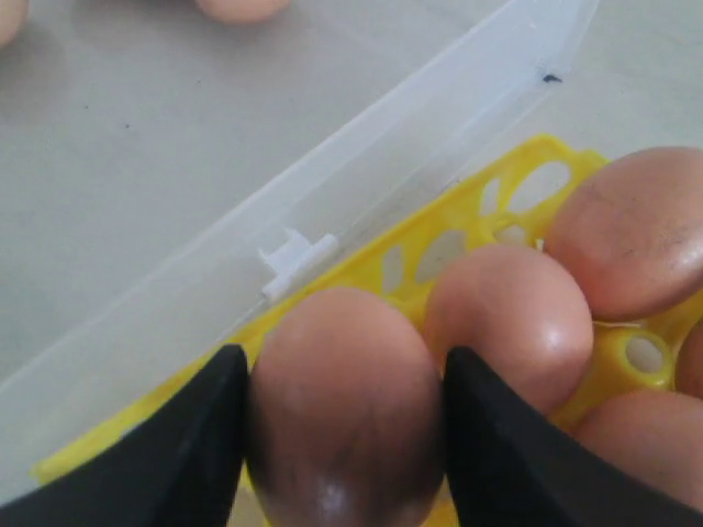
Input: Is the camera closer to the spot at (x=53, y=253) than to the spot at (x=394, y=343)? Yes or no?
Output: No.
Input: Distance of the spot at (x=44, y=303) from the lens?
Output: 197 millimeters.
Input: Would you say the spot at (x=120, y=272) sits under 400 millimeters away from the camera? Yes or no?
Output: Yes.
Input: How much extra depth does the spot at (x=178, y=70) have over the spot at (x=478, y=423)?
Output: 164 millimeters.
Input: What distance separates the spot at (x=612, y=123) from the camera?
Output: 244 millimeters.
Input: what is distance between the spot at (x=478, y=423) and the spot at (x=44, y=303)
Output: 168 millimeters.
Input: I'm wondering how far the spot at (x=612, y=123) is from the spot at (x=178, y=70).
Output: 200 millimeters.
